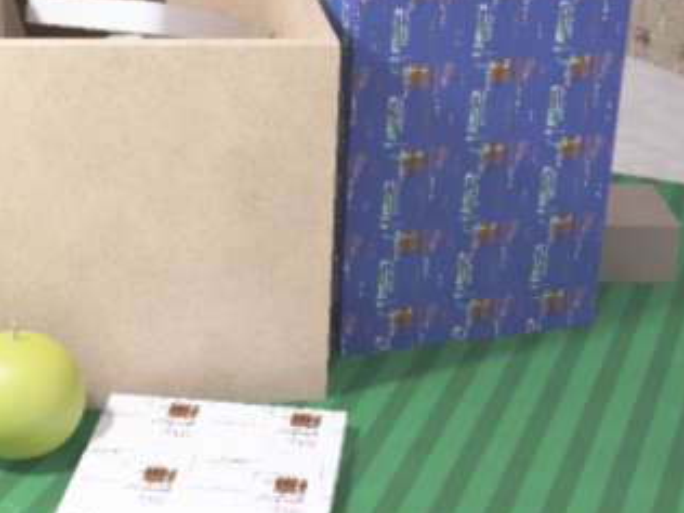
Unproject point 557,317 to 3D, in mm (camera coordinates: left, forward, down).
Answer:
(-143, 1079, 40)

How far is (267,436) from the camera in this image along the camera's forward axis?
0.919m

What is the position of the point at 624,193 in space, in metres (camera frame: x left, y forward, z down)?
(-0.206, 1.191, -0.046)

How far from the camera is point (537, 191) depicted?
40.72 inches

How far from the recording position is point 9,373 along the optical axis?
87.4cm

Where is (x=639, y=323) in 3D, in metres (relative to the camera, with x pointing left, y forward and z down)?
(-0.201, 1.098, 0.045)

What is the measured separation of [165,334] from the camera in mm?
950

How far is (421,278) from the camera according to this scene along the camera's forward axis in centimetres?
103.2

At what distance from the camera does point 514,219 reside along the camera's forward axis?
3.402ft

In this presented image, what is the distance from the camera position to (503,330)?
42.08 inches

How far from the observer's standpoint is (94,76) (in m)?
0.882

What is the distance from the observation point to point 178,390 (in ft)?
3.172
